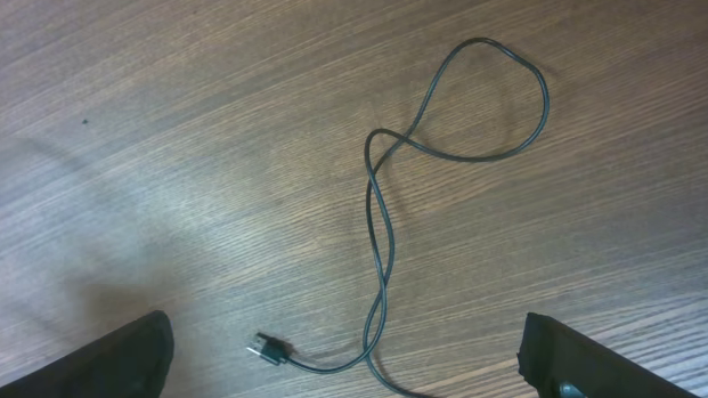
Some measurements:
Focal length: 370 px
Between the spot at pixel [143, 339] and the spot at pixel [372, 332], the one more in the foreground is the spot at pixel [143, 339].
The distance between the lens and the spot at pixel [58, 335] is 334 millimetres.
Judging by eye, the spot at pixel [480, 363] is 272 millimetres from the camera.
